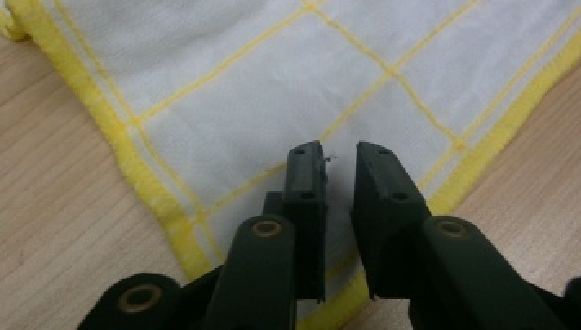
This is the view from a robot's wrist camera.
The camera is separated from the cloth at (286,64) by 13.7 centimeters.
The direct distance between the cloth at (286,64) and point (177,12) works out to 4.7 centimeters.
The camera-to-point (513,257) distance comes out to 10.4 centimeters.
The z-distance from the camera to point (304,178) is 8.2 centimeters.
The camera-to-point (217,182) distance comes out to 11.3 centimeters.
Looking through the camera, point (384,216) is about 7.2 centimeters away.
